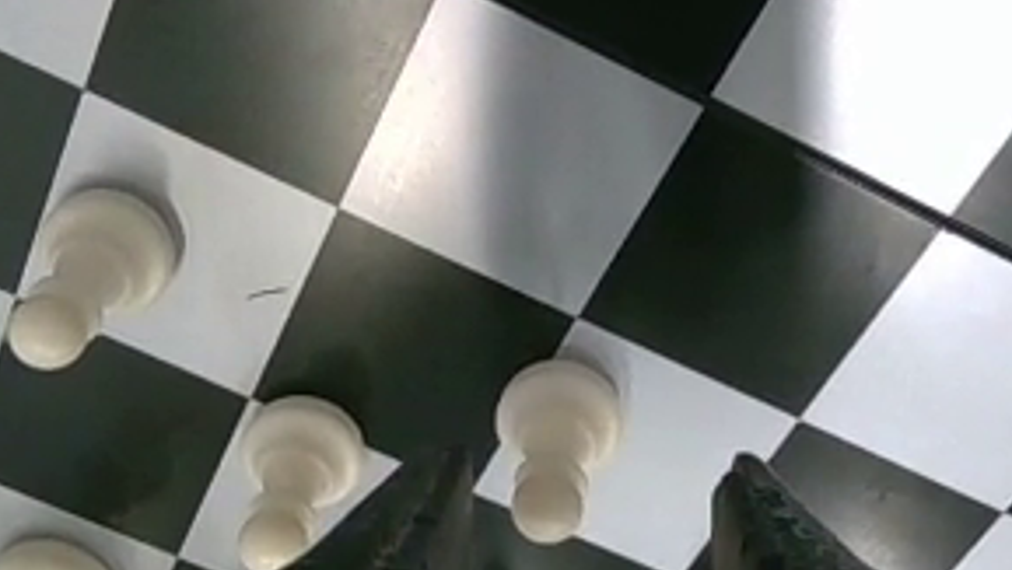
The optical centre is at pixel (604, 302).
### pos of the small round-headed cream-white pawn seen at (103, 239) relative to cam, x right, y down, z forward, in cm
(-5.8, -0.7, 15.7)

